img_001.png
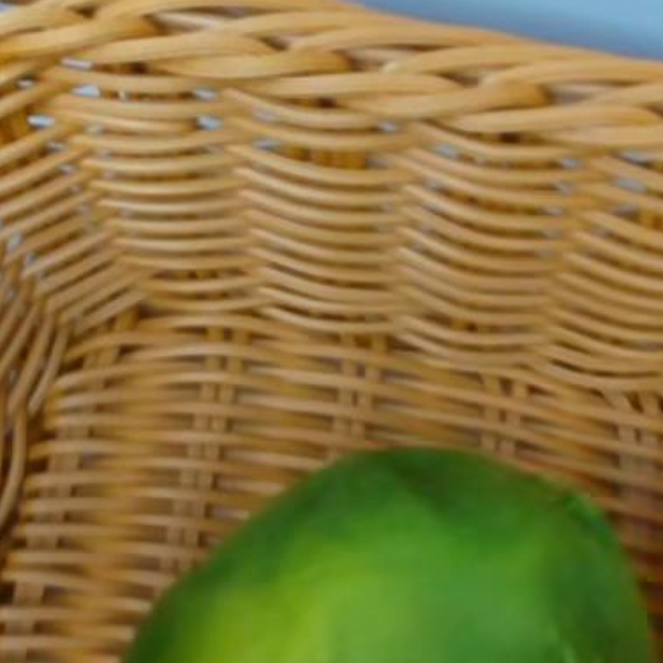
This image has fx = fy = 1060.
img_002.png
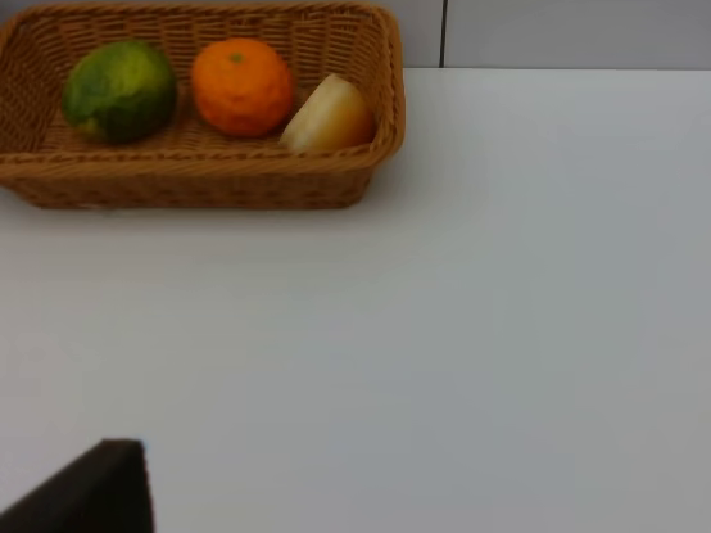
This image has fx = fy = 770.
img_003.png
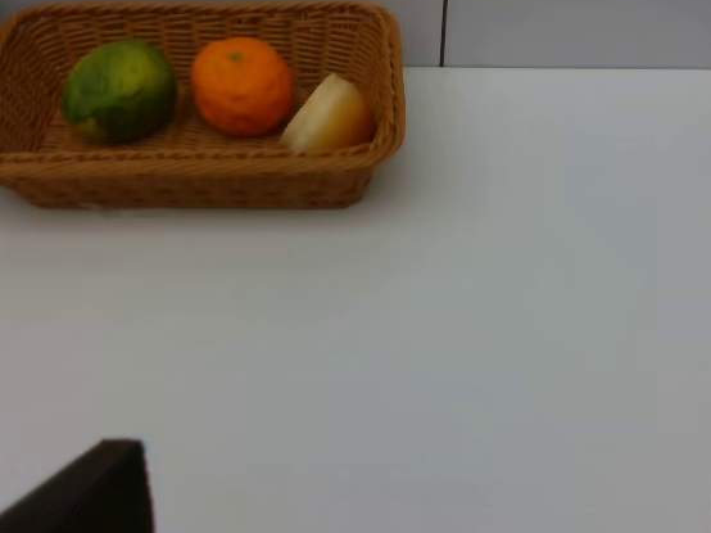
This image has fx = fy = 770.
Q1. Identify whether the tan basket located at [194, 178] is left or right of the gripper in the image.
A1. left

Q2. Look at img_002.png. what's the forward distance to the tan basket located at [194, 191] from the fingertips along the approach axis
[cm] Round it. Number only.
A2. 40

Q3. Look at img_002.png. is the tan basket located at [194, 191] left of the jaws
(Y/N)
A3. Y

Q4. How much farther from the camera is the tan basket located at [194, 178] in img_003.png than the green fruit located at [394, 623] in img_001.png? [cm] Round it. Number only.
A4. 37

